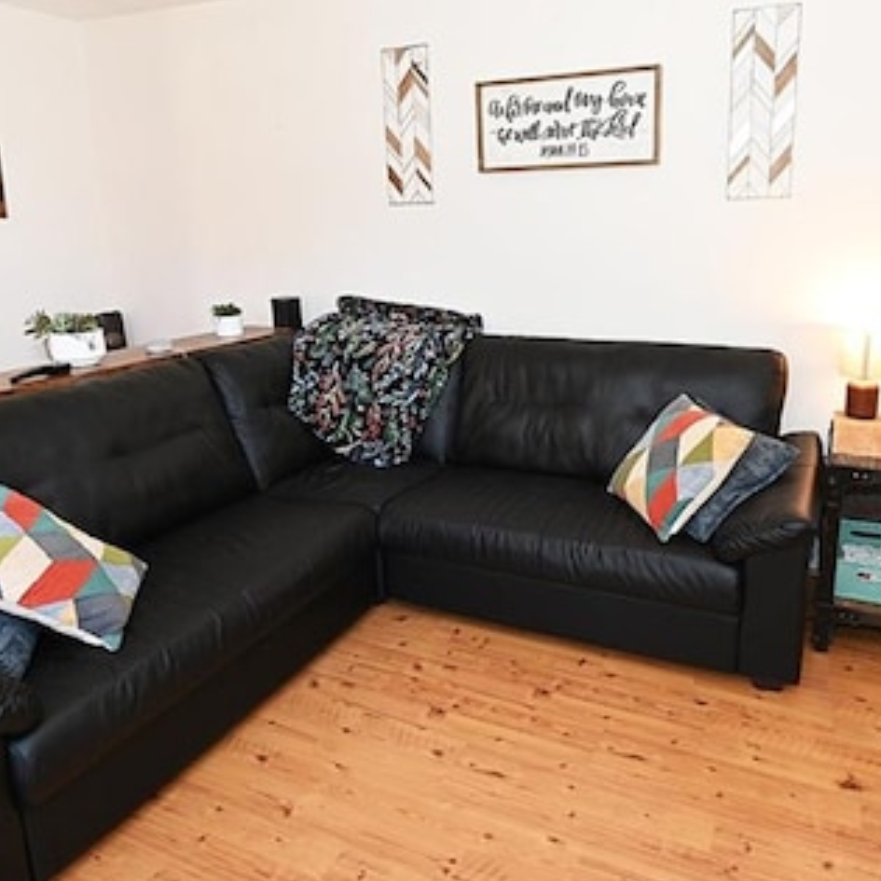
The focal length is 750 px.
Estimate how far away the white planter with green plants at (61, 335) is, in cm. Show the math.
Edge pixels: (24, 332), (106, 336)
Real span ≈ 31.6 cm
Span in pixels = √((106 - 24)² + (336 - 332)²) = 82 px
Distance = focal length · real span / span in pixels = 750 · 31.6 / 82 = 289.0 cm
